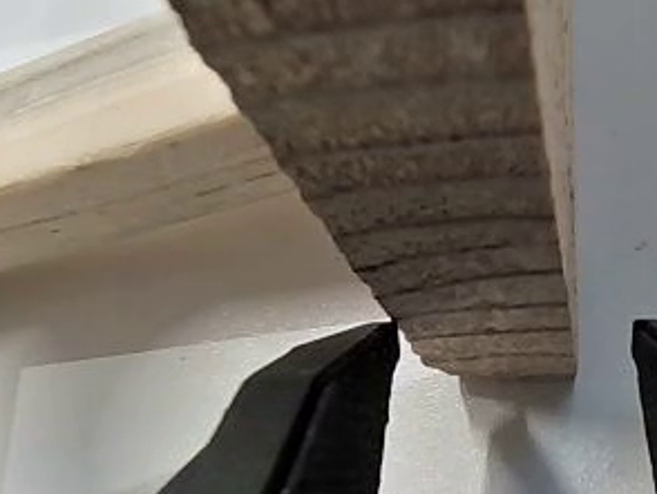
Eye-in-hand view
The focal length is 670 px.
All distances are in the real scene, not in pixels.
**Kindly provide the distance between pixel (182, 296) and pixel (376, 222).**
7.7 cm

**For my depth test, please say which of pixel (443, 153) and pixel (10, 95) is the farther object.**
pixel (10, 95)

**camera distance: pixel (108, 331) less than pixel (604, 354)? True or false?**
false

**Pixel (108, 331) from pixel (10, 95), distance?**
4.5 cm

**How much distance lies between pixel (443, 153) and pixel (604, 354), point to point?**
5.8 cm

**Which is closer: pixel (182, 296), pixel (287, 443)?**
pixel (287, 443)

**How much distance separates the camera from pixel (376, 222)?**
7.5 cm

